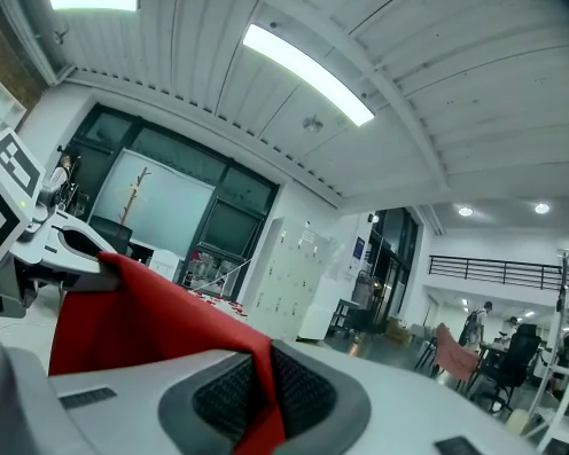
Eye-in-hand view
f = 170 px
The picture puts the surface at (302,305) at a depth of 8.0 feet.
The distance separating the surface at (302,305) and the surface at (356,135) is roughly 8.1 feet.
The surface at (287,181) has a depth from the camera of 9.9 feet.
The difference in camera distance, the surface at (368,283) minus the surface at (316,304), is 3.8 feet.
From where the picture was taken, the surface at (380,179) is about 8.4 feet away.
The surface at (356,135) is at a depth of 6.6 feet.
